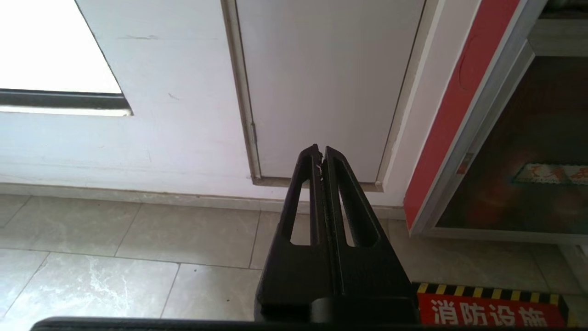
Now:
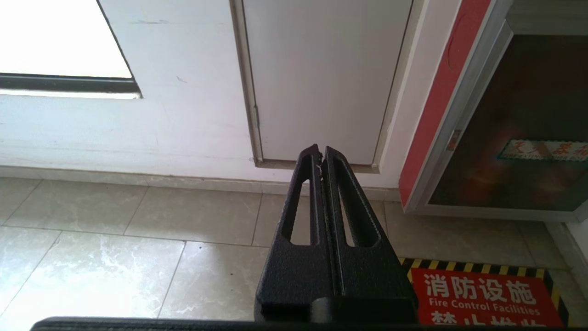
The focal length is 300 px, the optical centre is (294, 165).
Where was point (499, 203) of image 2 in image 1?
[511, 226]
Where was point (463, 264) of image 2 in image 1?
[472, 288]
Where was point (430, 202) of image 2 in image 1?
[437, 225]
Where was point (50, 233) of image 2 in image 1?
[37, 255]
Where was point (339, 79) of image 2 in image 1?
[342, 96]
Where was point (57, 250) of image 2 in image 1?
[44, 274]
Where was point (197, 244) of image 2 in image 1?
[192, 267]
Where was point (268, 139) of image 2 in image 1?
[265, 157]
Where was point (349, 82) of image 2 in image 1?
[352, 100]
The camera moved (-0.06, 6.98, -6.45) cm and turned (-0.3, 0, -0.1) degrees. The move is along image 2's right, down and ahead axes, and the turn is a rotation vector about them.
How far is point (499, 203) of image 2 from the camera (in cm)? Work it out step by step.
Match in image 1: (511, 226)
Lens distortion: small
Corrected for the turn = (511, 226) rotated by (0.3, 0, 0.1) degrees = (511, 225)
Shift in y = 225 - 203 = 22 px
Pixels from centre = 225 - 165 = 60 px
Depth = (focal length · move down - pixels from centre · move ahead) / shift = (300 · 6.98 - 60 · (-6.45)) / 22 = (2094 - (-387)) / 22 = 2481 / 22 = 112.8 cm
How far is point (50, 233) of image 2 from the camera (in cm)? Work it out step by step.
Match in image 1: (37, 255)
Lens distortion: small
Corrected for the turn = (37, 255) rotated by (0.3, 0, 0.1) degrees = (37, 253)
Shift in y = 253 - 233 = 20 px
Pixels from centre = 253 - 165 = 88 px
Depth = (focal length · move down - pixels from centre · move ahead) / shift = (300 · 6.98 - 88 · (-6.45)) / 20 = (2094 - (-567.6)) / 20 = 2661.6 / 20 = 133.1 cm
